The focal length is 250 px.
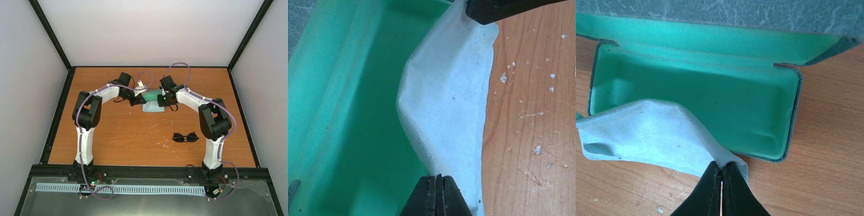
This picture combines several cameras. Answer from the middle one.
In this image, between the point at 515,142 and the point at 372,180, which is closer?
the point at 372,180

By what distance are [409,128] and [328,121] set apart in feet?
0.17

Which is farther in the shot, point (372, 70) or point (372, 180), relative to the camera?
point (372, 70)

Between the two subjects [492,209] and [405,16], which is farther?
[405,16]

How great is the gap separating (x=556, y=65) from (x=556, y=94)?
0.03 meters

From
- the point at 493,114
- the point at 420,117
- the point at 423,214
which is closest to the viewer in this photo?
the point at 423,214

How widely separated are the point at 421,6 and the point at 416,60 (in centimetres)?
7.4

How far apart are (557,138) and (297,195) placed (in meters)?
0.17

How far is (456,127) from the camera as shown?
141 mm

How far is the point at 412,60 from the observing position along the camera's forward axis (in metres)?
0.13

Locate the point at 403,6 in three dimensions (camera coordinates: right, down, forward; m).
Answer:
(-0.021, -0.075, 0.182)

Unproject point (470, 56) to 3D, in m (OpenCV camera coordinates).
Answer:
(0.023, -0.031, 0.151)

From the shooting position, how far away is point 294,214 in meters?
0.12

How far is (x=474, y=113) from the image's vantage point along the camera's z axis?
0.490 ft

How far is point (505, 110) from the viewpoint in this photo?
6.96 inches

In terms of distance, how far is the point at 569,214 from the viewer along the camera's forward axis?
0.16 meters

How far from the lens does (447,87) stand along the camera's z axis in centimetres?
14.1

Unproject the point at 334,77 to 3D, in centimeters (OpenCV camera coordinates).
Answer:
(-5.7, -1.8, 14.5)

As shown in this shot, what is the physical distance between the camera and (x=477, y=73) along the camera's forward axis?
0.15 meters

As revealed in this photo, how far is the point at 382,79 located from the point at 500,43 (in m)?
0.10

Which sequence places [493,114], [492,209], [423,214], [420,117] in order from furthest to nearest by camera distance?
1. [493,114]
2. [492,209]
3. [420,117]
4. [423,214]

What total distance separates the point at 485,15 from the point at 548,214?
12.7 cm

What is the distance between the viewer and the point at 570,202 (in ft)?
0.54
